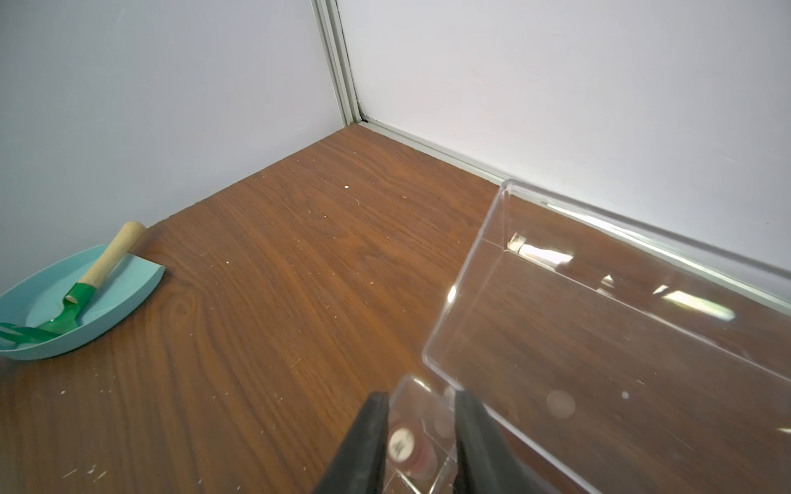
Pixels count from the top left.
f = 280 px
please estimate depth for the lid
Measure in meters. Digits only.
0.238
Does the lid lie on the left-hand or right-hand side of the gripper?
right
